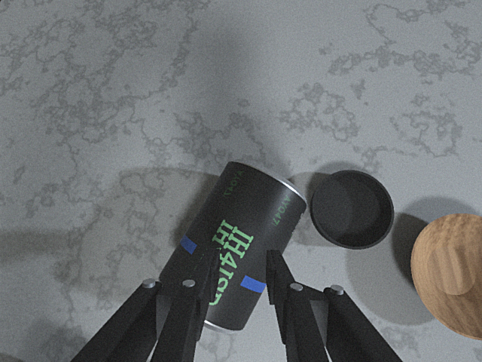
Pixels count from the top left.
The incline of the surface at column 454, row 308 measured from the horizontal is 41°.
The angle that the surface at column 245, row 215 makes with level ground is 0°.
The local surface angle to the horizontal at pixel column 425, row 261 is 39°.
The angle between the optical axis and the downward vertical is 14°.
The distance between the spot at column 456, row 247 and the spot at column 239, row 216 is 0.20 m.
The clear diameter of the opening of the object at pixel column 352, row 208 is 0.07 m.
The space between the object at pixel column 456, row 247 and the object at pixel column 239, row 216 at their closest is 0.09 m.
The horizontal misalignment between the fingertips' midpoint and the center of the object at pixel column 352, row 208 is 0.10 m.
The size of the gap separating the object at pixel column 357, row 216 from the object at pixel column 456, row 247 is 0.02 m.
